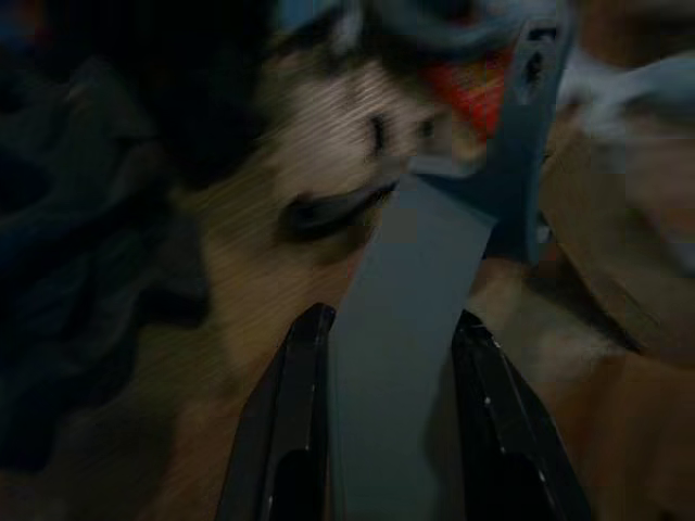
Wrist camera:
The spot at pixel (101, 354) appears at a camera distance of 13 centimetres.
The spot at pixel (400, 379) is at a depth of 9 centimetres.
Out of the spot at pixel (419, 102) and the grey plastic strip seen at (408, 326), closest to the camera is the grey plastic strip seen at (408, 326).
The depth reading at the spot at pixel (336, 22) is 20 centimetres.
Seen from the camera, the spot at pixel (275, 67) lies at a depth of 19 centimetres.
